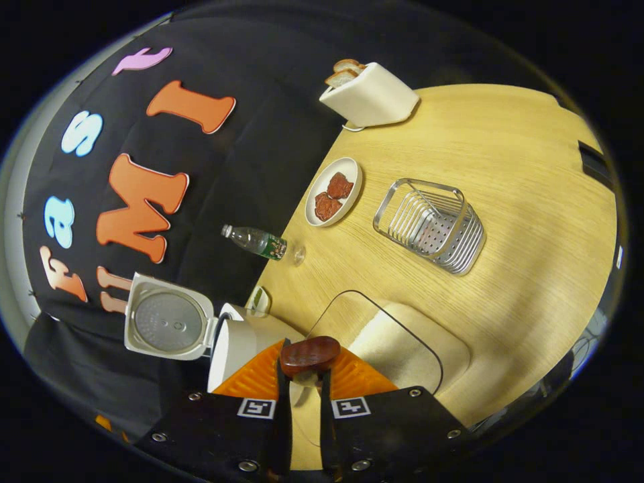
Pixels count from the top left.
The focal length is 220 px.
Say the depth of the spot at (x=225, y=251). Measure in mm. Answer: 726
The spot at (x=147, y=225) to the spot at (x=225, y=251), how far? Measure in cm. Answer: 30.8
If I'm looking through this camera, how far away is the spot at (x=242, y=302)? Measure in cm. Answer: 86.1
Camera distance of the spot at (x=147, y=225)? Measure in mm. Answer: 545
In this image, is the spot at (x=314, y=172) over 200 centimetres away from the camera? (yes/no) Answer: no
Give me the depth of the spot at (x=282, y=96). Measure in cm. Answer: 56.1
